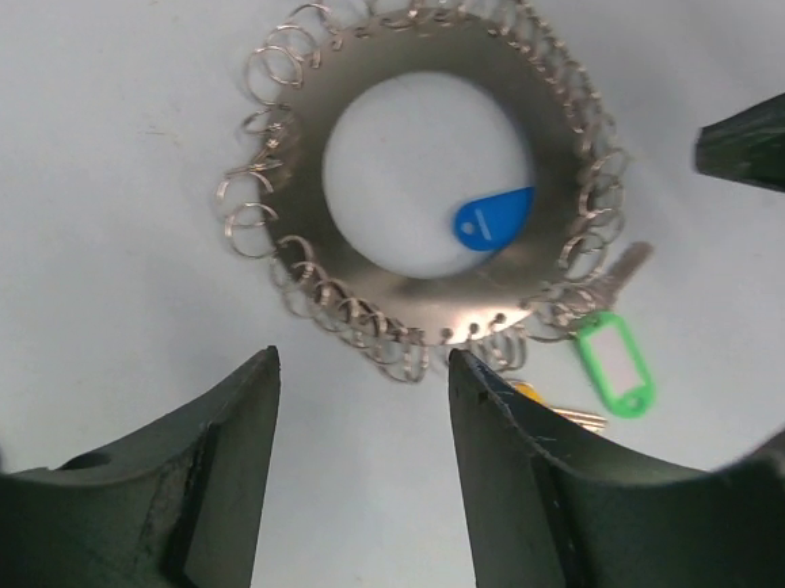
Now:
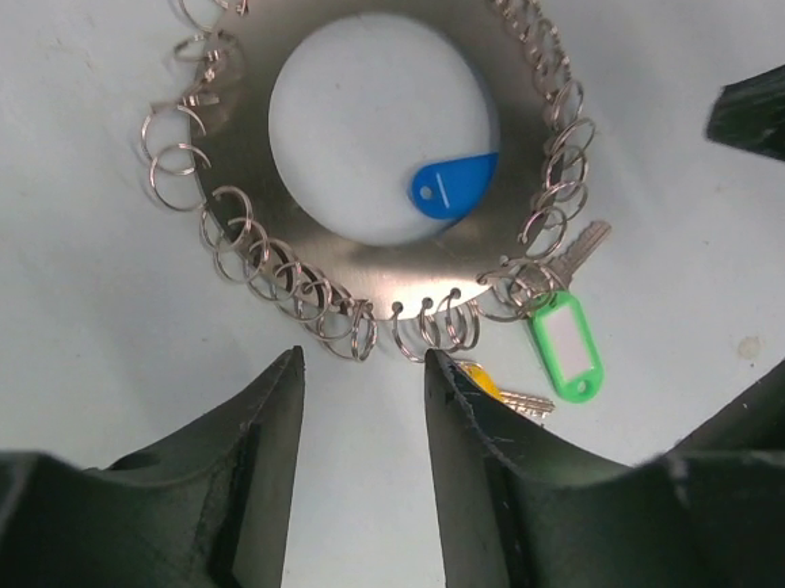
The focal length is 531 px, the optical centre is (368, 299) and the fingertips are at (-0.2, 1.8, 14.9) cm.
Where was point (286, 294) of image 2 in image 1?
[346, 326]
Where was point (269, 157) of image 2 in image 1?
[324, 207]
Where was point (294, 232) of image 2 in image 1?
[349, 271]
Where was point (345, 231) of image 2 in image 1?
[394, 267]
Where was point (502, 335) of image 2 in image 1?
[549, 355]
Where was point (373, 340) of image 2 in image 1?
[426, 364]
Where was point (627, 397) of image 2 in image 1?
[683, 412]
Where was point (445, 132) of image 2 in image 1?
[483, 171]
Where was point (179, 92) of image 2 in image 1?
[248, 159]
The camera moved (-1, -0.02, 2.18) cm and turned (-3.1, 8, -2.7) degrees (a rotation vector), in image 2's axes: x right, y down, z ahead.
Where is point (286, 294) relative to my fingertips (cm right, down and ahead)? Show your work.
Match in image 1: (346, 326)
Lens distortion: small
Without the rotation = (346, 326) rotated by (3.1, -8, 2.7) degrees = (270, 295)
Shift in x = 270 - 286 = -16 px
Pixels from centre = 270 - 368 = -98 px
Depth = (focal length * move right - pixels from centre * move ahead) / shift = (531 * (-1) - (-98) * 2.18) / (-16) = (-531 - (-213.64)) / (-16) = -317.36 / (-16) = 19.8 cm
Right of the camera = (x - centre x) * depth / focal length = (286 - 368) * 19.8 / 531 = -3.1 cm
Down from the camera = (y - centre y) * depth / focal length = (294 - 299) * 19.8 / 531 = -0.2 cm
Offset = (right, down, depth) - fingertips = (-3.1, -0.2, 19.8) - (-0.2, 1.8, 14.9) = (-2.9, -2.0, 4.9) cm
Would the fingertips close on that exact spot? no
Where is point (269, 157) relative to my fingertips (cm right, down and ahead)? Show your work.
Match in image 1: (324, 207)
Lens distortion: small, but there's too little parallax to triangulate reliably
Depth by eye ≈ 19.1 cm
Right of the camera = (x - centre x) * depth / focal length = (269 - 368) * 19.1 / 531 = -3.6 cm
Down from the camera = (y - centre y) * depth / focal length = (157 - 299) * 19.1 / 531 = -5.1 cm
Offset = (right, down, depth) - fingertips = (-3.6, -5.1, 19.1) - (-0.2, 1.8, 14.9) = (-3.4, -6.9, 4.2) cm
Would the fingertips close on that exact spot? no
